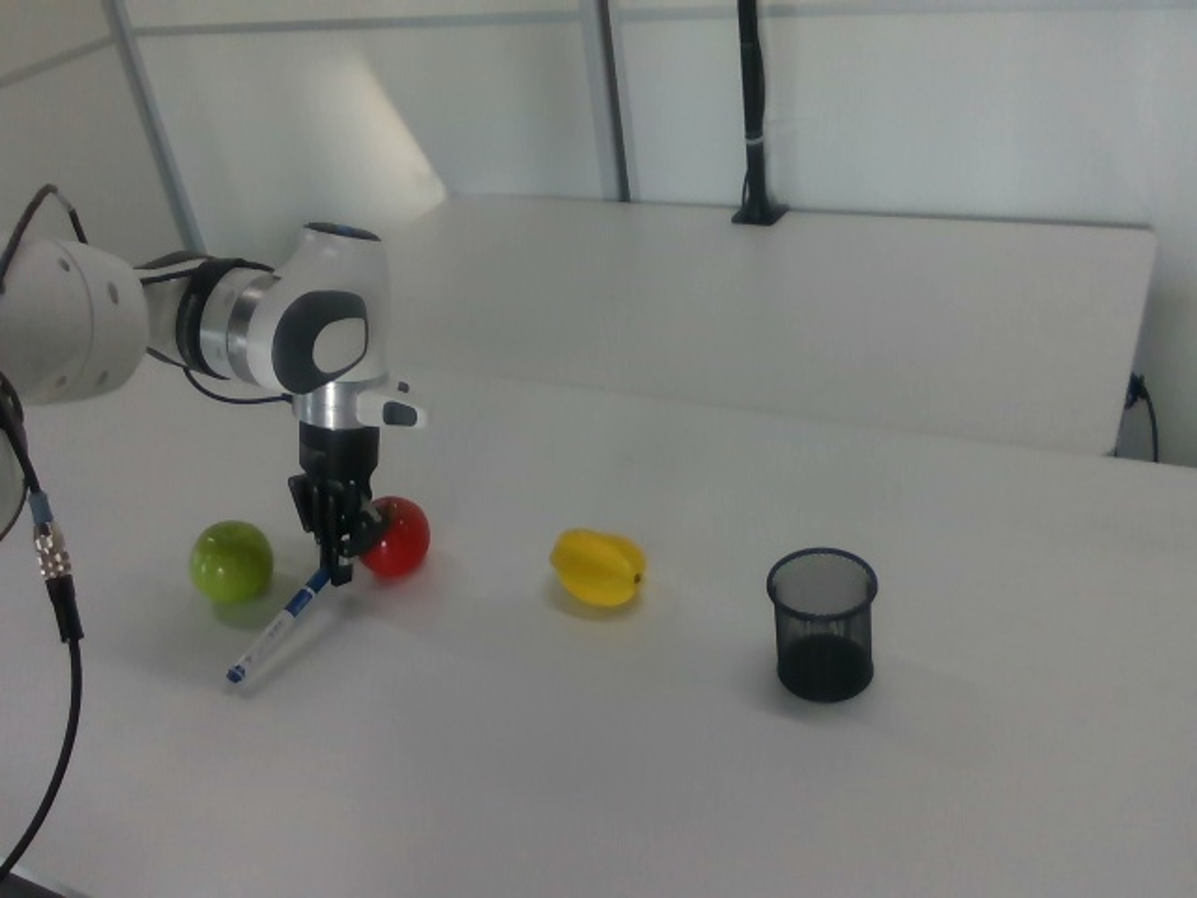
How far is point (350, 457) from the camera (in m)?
1.071
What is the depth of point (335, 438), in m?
1.059
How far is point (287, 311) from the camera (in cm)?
92.5
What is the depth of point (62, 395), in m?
0.728
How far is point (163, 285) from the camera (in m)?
0.944
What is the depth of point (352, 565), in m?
1.140
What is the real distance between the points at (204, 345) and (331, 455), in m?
0.168
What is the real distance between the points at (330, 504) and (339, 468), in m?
0.047
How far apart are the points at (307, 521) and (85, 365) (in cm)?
44.6
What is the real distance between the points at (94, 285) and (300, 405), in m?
0.344
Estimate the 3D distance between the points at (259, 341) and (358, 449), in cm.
18.0
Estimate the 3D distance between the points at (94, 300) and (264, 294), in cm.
22.7
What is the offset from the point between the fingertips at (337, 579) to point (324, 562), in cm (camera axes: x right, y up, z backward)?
-1.1, 1.8, 1.0
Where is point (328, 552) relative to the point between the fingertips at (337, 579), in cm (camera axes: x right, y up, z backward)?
-0.7, 2.8, 1.0
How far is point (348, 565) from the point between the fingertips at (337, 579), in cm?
3.2
